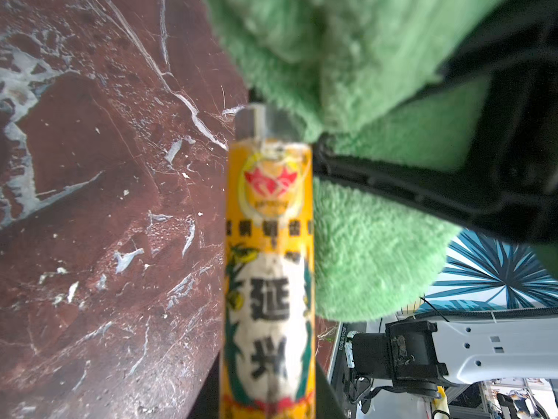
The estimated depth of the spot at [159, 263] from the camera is 20.9 centimeters.
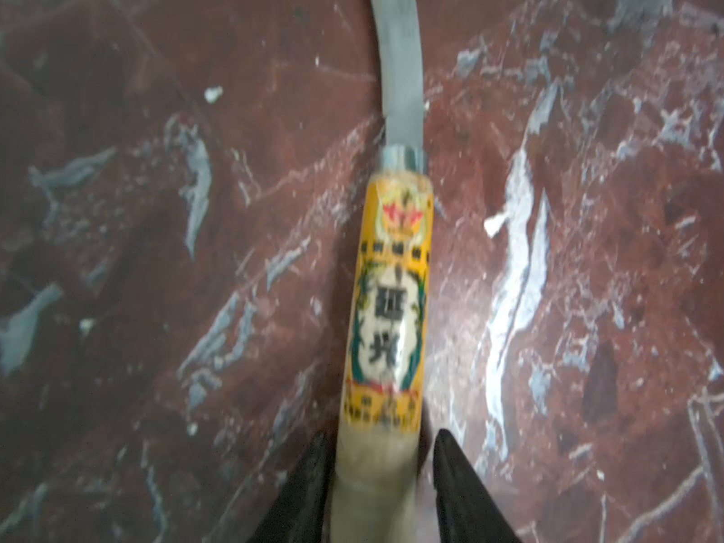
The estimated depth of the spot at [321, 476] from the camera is 8.3 centimeters.
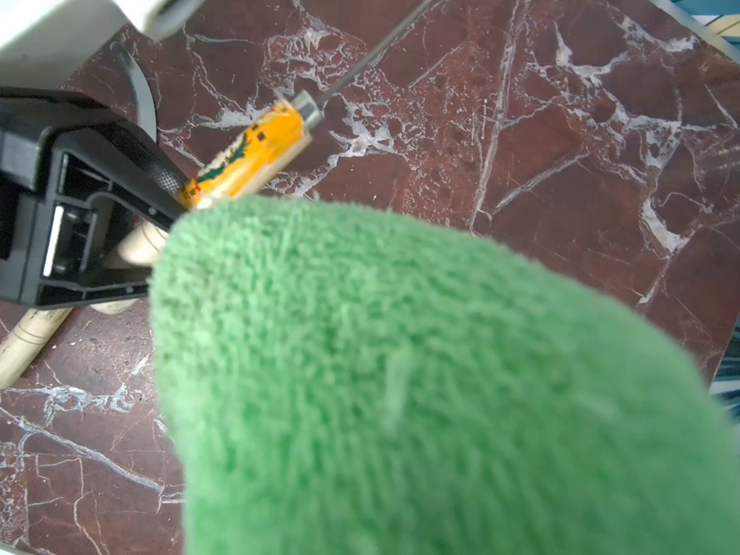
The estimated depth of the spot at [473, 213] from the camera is 32.2 centimeters.
